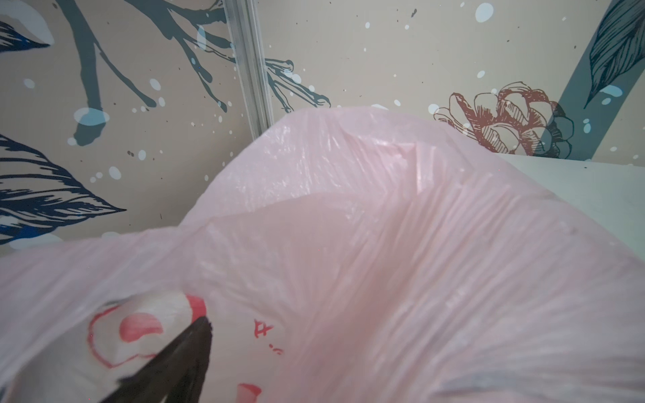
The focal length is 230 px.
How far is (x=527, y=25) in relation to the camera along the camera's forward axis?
34.2 centimetres

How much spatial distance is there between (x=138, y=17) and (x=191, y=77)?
0.285 ft

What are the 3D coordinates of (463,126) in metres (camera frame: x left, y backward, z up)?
(-0.274, -0.436, 0.127)

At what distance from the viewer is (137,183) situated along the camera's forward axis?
29.7 centimetres

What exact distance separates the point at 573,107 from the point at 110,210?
701 mm

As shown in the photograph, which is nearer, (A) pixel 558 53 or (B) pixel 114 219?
(B) pixel 114 219

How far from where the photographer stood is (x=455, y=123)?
0.438m

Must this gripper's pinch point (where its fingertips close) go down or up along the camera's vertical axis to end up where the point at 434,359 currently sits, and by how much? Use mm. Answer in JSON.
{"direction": "down", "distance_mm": 38}

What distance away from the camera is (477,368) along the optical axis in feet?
0.225

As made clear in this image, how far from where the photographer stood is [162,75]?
1.014 feet

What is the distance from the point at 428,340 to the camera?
0.140 meters

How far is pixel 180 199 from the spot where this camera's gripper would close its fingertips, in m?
0.354

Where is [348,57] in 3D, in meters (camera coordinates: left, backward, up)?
(-0.051, -0.427, 0.245)

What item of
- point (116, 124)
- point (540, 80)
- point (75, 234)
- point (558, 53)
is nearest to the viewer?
point (75, 234)

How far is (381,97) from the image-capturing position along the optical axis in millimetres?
449

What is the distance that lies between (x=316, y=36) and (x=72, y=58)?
1.129 feet

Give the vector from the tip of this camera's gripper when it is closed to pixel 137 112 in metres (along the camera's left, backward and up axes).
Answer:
(0.231, -0.192, 0.151)

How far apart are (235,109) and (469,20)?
1.415 ft

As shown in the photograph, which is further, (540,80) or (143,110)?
(540,80)

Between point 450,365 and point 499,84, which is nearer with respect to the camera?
point 450,365

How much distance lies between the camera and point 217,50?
1.297 ft

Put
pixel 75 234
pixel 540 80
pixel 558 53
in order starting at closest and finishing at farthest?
pixel 75 234
pixel 558 53
pixel 540 80

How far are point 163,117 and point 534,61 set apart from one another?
57.4cm

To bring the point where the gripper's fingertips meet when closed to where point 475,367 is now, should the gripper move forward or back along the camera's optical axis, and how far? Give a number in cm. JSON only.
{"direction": "back", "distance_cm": 2.5}

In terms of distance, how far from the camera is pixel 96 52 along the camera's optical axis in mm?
239

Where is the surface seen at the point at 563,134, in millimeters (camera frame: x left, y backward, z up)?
(-430, -400, 102)

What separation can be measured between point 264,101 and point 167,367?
50.6 cm
